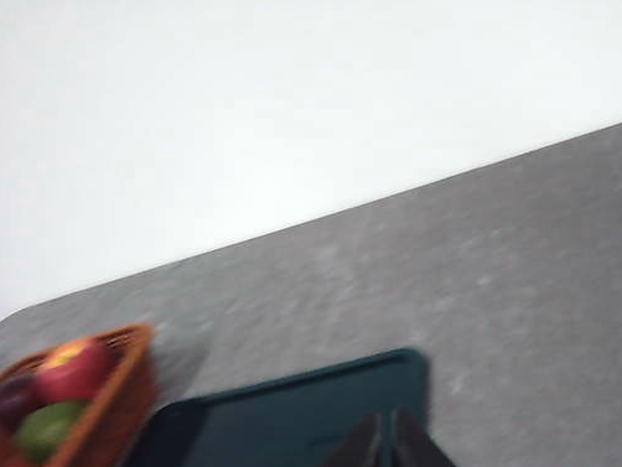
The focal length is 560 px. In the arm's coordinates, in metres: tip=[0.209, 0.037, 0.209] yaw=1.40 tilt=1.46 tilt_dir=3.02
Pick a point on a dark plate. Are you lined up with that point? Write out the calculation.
Dark plate: pixel (262, 458)
Where the gripper would land if lowered vertically: below the picture
Error right in the picture ≈ -0.175 m
Error up in the picture ≈ 0.221 m
Picture right, in the arm's axes = (cos(yaw), sin(yaw)) = (cos(1.40), sin(1.40)) = (0.170, 0.985)
Picture up, in the arm's axes = (-sin(yaw), cos(yaw)) = (-0.985, 0.170)
Move = error right × picture right + error up × picture up = -0.175 × (0.170, 0.985) + 0.221 × (-0.985, 0.170) = (-0.247, -0.135) m
New position = tip + move = (0.209, 0.037) + (-0.247, -0.135) = (-0.038, -0.098) m
Length of the move = √((-0.247)² + (-0.135)²) = 0.281 m
Lined up (within 0.02 m)? 0.281 ≥ 0.02, so no
